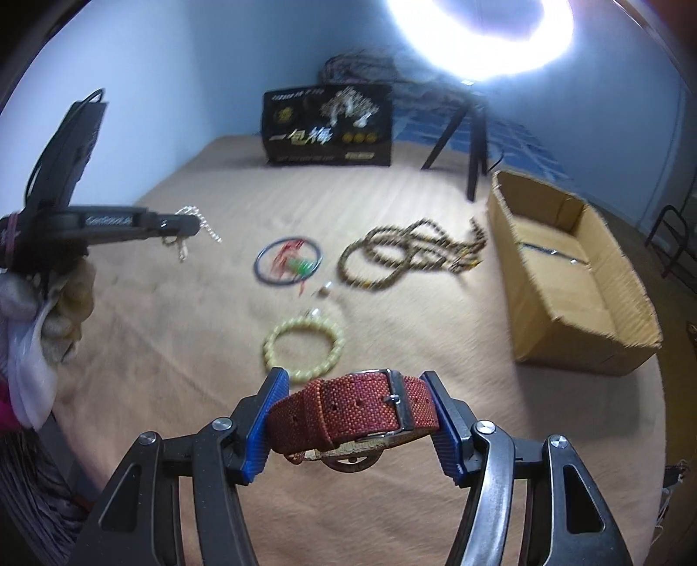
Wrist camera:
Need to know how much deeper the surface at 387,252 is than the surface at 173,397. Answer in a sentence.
That's about 9.8 centimetres.
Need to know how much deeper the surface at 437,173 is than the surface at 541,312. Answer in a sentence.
That's about 27.0 centimetres.
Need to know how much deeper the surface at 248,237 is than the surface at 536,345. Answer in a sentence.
That's about 14.5 centimetres.
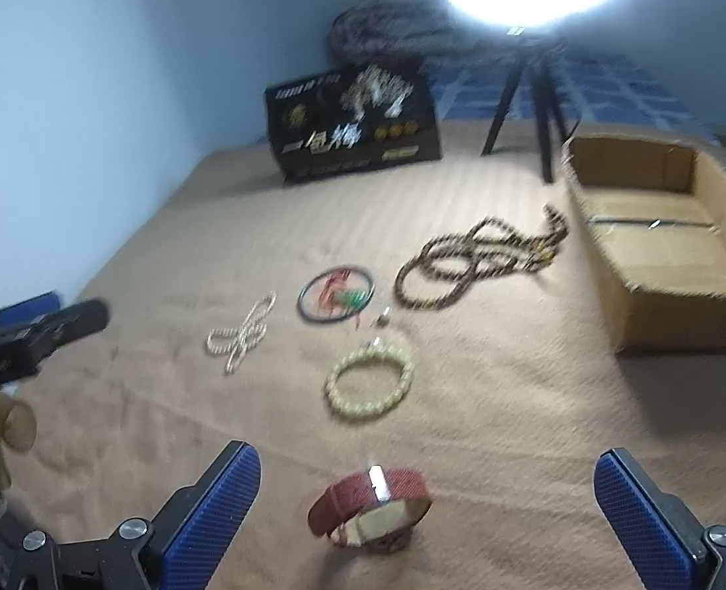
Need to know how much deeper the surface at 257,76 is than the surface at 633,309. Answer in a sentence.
That's about 71.0 centimetres.
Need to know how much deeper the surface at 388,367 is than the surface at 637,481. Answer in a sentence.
That's about 21.8 centimetres.
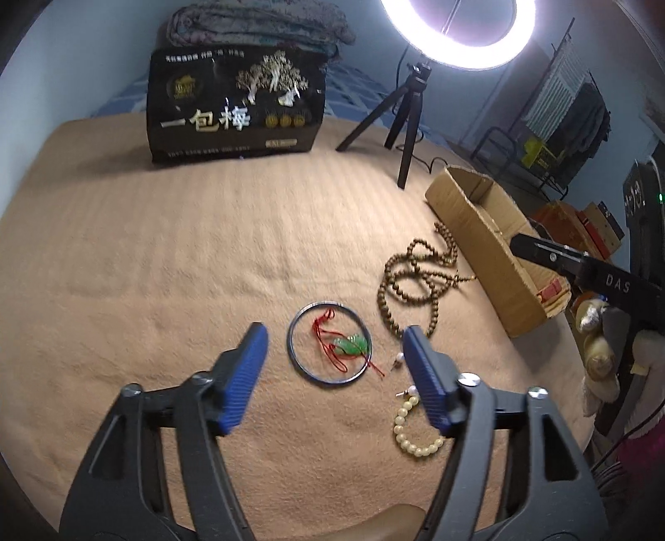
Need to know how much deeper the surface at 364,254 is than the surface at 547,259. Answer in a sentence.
That's about 13.9 centimetres.
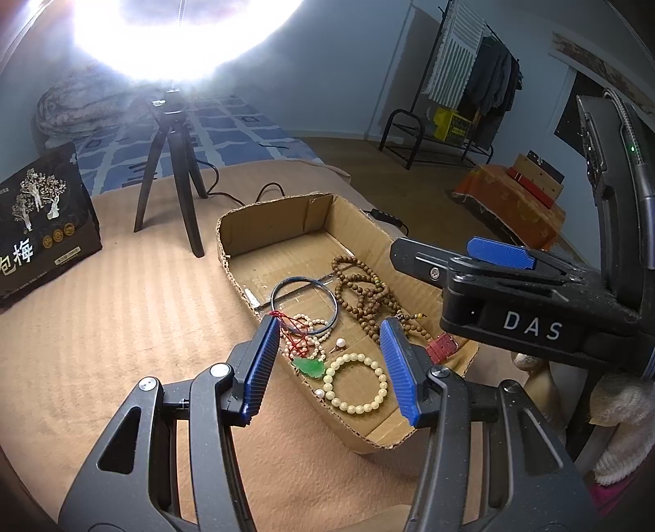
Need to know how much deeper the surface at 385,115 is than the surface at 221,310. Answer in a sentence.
That's about 164.6 centimetres.
